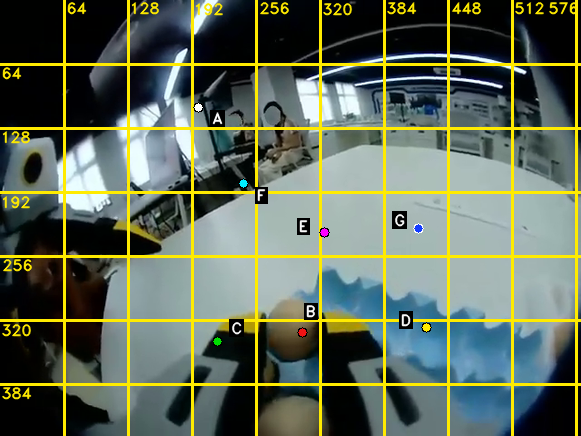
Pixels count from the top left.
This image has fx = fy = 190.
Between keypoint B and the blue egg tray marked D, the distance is 3.7 inches.
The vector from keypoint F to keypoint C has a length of 82.8 inches.
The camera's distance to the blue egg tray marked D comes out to 3.9 inches.
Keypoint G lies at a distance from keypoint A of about 186.4 inches.
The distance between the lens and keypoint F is 80.4 inches.
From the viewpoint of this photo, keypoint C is 2.7 inches away.
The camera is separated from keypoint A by 132.0 inches.
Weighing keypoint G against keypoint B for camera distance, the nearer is keypoint B.
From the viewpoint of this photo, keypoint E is 11.2 inches away.
